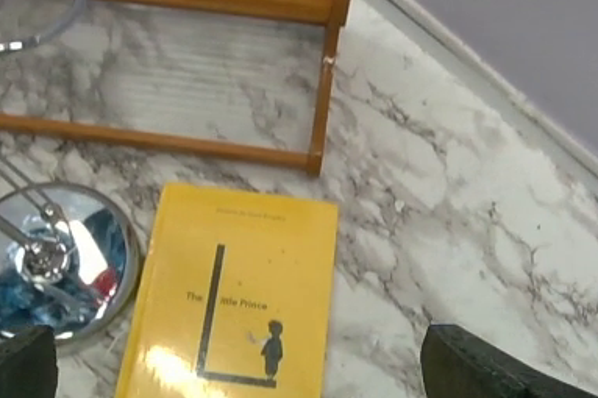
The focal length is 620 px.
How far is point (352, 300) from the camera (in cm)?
49.5
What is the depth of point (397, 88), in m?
0.585
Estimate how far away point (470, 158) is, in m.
0.555
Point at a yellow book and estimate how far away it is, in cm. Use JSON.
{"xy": [227, 320], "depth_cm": 46.9}
